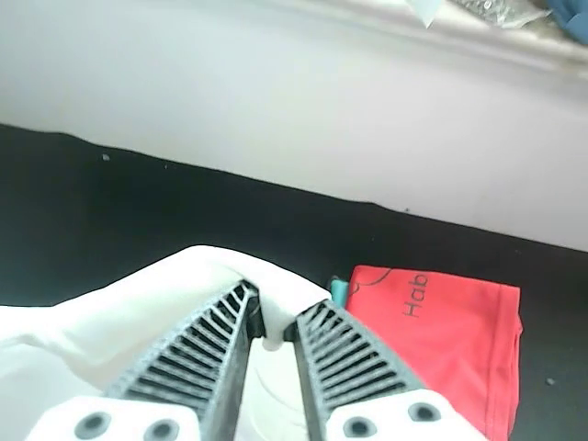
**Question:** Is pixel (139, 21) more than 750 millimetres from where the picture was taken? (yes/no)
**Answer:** No.

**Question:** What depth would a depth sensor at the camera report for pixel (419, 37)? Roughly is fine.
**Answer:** ~378 millimetres.

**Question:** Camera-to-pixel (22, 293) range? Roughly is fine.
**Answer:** ~425 millimetres.

